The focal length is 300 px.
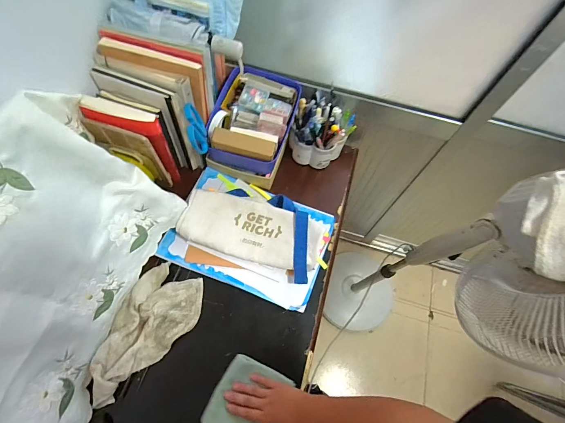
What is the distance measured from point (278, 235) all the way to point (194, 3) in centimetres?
53.1

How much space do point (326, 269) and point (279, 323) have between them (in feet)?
0.548

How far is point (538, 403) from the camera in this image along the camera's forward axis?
1104mm

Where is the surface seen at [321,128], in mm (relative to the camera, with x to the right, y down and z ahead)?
(97, -207, 755)

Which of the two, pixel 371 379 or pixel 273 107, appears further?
pixel 371 379

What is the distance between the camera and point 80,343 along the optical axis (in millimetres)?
566

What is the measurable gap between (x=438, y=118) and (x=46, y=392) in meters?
1.020

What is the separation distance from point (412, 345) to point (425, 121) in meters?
1.070

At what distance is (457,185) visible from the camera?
3.573 feet

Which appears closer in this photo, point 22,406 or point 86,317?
point 22,406

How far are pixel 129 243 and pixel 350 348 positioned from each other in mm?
1161

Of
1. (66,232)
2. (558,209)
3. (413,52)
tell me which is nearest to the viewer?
(558,209)

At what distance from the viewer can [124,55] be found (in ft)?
1.976

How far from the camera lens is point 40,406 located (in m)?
0.496

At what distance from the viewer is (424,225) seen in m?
1.294

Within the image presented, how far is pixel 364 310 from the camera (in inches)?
56.50

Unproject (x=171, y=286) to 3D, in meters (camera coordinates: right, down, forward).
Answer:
(-0.252, 0.168, 0.684)

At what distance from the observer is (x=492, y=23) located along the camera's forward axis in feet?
2.134

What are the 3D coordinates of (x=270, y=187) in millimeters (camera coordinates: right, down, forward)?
(-32, -65, 822)

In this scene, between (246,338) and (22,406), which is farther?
(246,338)

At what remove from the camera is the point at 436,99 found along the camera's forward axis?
2.574ft

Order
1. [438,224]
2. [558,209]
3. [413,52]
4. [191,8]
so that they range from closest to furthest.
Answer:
[558,209], [191,8], [413,52], [438,224]

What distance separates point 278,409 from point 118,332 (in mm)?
349
